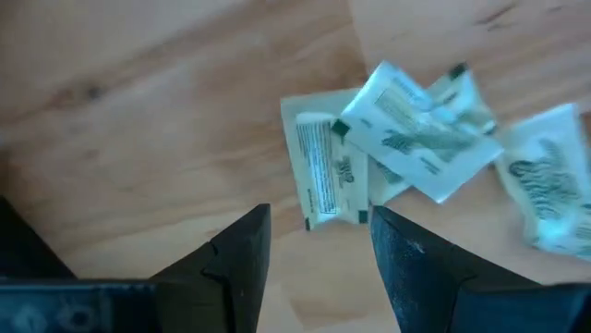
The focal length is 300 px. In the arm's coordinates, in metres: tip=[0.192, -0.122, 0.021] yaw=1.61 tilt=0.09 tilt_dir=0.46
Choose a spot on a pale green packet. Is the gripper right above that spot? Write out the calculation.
Pale green packet: at (542, 167)
Spot straight below the gripper: (317, 184)
Offset right in the picture ≈ 0.101 m
Offset up in the picture ≈ 0.007 m
Picture right, in the arm's axes = (cos(yaw), sin(yaw)) = (cos(1.61), sin(1.61)) = (-0.039, 0.999)
Picture up, in the arm's axes = (-sin(yaw), cos(yaw)) = (-0.999, -0.039)
Move = offset right × picture right + offset up × picture up = 0.101 × (-0.039, 0.999) + 0.007 × (-0.999, -0.039) = (-0.011, 0.101) m
Target = tip + move = (0.192, -0.122) + (-0.011, 0.101) = (0.181, -0.021) m
Length of the move = √((-0.011)² + 0.101²) = 0.102 m
Lined up (within 0.02 m)? 0.102 ≥ 0.02, so no
